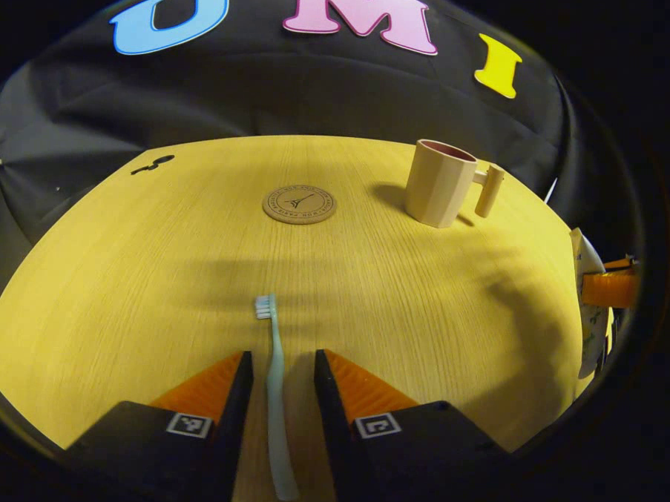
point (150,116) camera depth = 0.375 meters
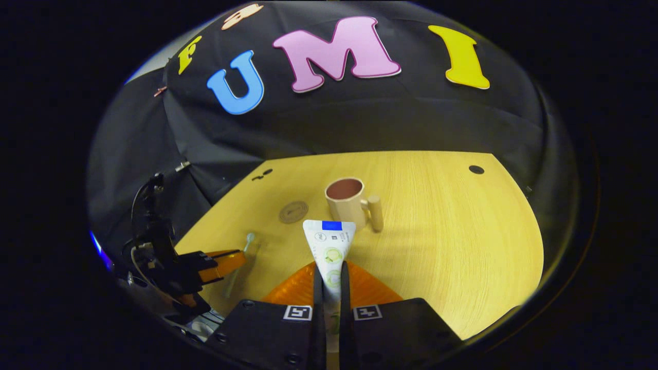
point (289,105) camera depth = 0.527 meters
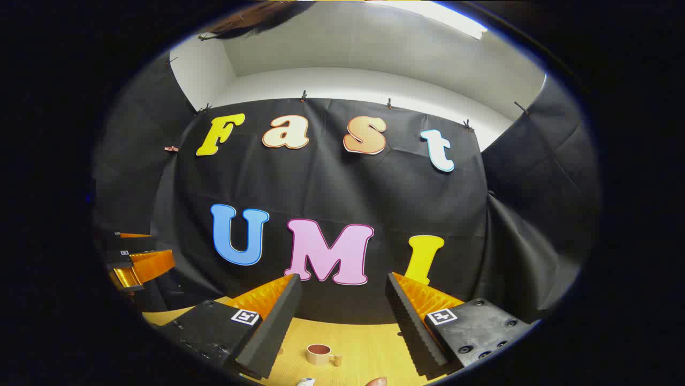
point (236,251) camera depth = 0.633 meters
